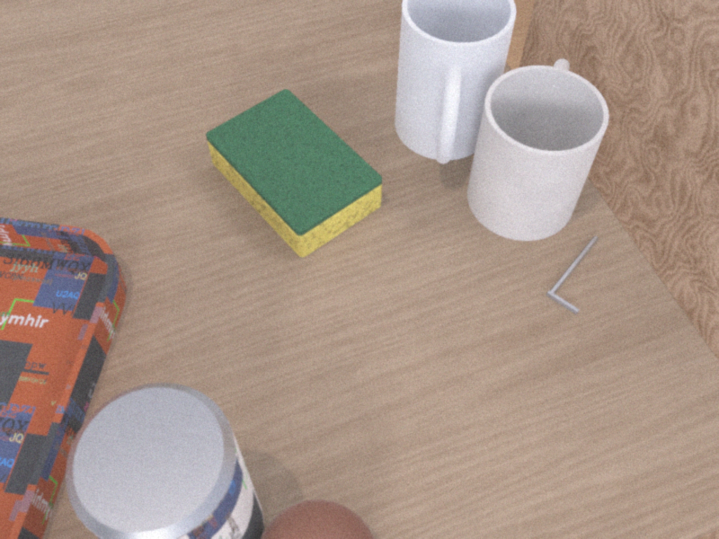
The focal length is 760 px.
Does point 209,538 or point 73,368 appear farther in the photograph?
point 73,368

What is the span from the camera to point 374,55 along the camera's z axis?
1.952 feet

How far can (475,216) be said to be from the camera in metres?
0.510

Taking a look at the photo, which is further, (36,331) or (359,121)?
(359,121)

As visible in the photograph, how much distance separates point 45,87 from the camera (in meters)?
0.574

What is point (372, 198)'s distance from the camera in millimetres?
498

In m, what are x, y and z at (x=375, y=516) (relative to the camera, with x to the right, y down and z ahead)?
(0.008, 0.131, 0.404)

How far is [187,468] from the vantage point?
0.965ft

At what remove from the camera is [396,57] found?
593 mm

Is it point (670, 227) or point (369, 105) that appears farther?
point (670, 227)

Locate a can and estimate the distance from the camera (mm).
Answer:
(162,469), 294 mm

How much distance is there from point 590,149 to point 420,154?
0.450ft

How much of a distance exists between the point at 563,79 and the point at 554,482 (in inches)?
9.45

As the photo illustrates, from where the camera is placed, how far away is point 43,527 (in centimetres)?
39.8

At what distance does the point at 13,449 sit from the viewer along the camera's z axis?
420 millimetres

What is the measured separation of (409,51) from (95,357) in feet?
0.869

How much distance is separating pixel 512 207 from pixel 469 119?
0.072 m

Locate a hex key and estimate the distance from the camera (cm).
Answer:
[566,275], 48.2 cm

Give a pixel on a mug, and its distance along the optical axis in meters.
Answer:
[525, 175], 0.448 meters

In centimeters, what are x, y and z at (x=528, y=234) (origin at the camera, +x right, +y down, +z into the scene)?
(10.9, -2.3, 49.4)
